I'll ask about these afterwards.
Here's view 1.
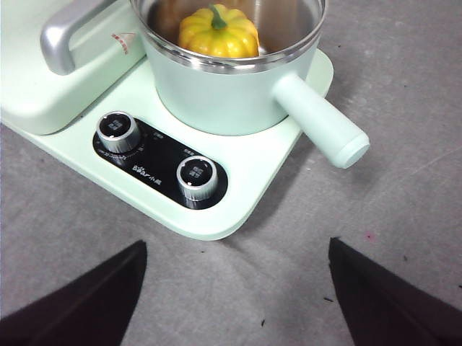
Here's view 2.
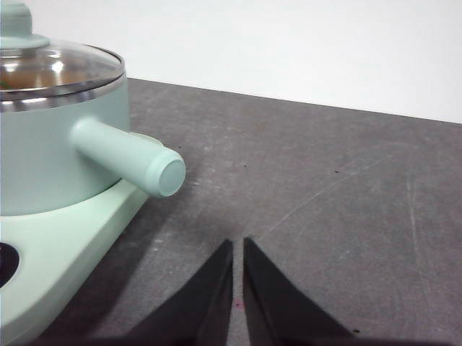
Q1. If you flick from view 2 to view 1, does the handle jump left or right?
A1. right

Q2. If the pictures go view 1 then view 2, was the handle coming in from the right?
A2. yes

